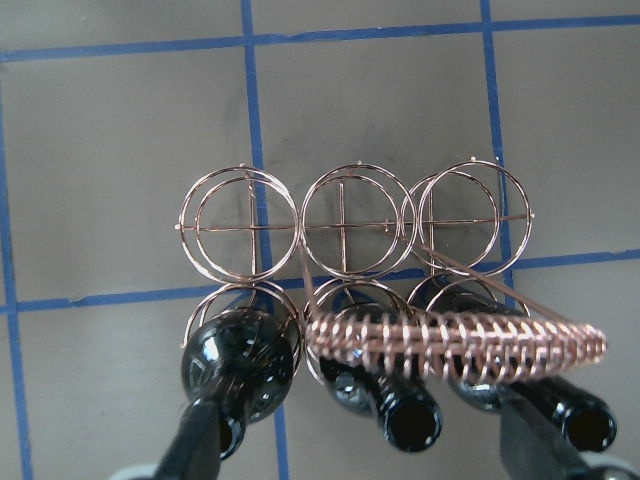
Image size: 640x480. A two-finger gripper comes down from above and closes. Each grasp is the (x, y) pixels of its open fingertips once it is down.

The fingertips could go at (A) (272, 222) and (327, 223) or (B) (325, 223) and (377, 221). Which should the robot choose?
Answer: A

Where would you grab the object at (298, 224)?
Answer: [[283, 222], [316, 223]]

